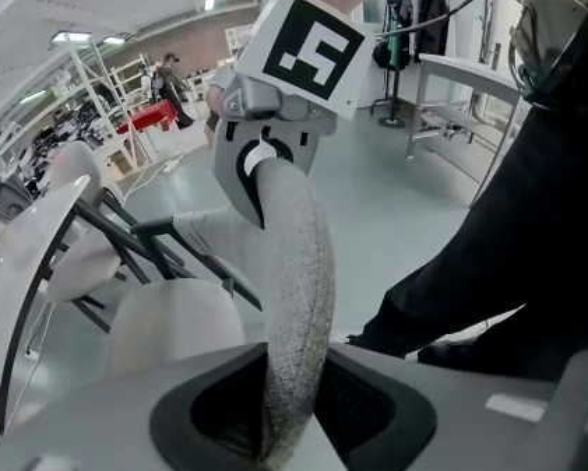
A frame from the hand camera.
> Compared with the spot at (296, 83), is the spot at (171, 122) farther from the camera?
yes
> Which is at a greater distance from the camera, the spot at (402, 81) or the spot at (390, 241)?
the spot at (402, 81)
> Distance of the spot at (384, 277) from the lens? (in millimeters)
~1034 millimetres
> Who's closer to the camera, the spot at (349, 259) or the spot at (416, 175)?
the spot at (349, 259)
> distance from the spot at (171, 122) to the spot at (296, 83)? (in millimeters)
~3562 millimetres
